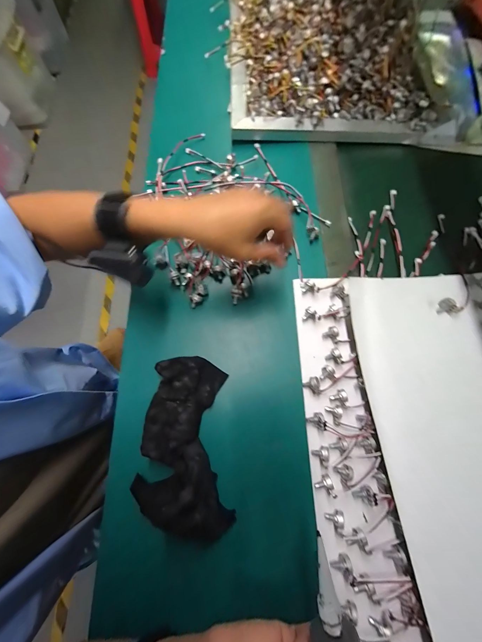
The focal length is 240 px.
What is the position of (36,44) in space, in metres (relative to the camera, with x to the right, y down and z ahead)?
(-1.181, -1.593, 1.334)

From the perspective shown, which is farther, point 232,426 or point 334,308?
point 232,426

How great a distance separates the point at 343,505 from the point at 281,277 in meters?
0.344

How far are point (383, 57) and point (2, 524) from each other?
31.47 inches

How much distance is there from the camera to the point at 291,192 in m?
0.382

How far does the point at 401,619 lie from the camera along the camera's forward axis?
0.798ft

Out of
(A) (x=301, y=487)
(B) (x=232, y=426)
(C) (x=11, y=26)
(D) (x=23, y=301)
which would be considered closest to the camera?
(D) (x=23, y=301)

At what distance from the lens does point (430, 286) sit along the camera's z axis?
338 millimetres

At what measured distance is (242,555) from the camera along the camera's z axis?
0.840 ft

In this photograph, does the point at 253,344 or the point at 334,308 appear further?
the point at 253,344

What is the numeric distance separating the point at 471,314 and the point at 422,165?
0.295m

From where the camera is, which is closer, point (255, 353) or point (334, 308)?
point (334, 308)

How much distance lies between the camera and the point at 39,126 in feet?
4.455

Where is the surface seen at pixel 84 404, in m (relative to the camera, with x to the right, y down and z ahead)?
(-0.200, 0.107, 0.300)

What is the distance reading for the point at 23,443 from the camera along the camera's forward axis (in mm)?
222

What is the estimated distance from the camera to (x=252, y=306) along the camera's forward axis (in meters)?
0.453

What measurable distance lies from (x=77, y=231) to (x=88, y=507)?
0.365 meters

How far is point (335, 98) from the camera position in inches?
16.73

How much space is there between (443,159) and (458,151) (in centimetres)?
3.6

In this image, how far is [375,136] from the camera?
1.414ft

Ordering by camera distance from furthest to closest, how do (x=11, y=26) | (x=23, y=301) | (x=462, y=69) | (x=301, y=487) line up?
(x=11, y=26)
(x=462, y=69)
(x=301, y=487)
(x=23, y=301)

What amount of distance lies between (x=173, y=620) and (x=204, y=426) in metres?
0.204

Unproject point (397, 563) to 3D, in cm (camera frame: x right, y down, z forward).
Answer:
(16.7, 25.9, 25.4)
